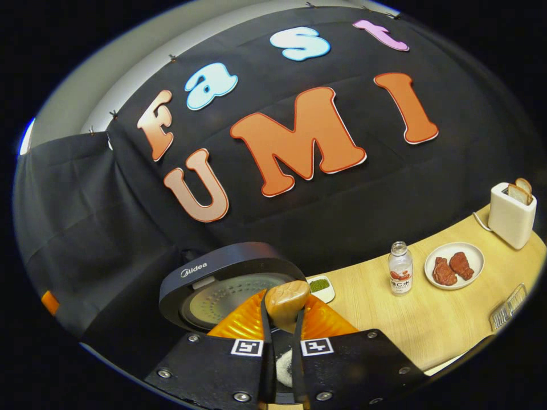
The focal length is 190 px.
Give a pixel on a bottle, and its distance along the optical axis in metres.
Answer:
(400, 267), 0.313 metres

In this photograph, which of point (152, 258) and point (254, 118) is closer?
point (254, 118)

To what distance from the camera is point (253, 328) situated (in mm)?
80

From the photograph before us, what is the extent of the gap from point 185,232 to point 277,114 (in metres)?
0.725

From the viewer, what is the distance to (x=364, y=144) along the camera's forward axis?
0.463 metres

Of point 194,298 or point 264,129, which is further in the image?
point 264,129

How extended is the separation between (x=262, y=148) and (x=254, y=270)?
45.3cm

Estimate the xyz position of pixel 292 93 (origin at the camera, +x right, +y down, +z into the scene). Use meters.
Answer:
(0.054, -0.387, 0.453)

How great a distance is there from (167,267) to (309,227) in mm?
722

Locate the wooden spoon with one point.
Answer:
[286, 299]

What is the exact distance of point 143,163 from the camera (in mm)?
721

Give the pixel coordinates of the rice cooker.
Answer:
(224, 282)

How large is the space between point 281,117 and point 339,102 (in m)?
0.183

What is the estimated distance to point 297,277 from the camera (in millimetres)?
218

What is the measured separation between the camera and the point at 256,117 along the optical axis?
50.4 cm

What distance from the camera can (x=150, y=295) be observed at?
1.878ft

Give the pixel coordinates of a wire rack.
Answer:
(506,307)

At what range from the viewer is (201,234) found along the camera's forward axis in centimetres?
79.0

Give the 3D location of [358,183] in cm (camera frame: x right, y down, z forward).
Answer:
(26.1, -7.6, 51.2)

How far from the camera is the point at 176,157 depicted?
0.650 meters
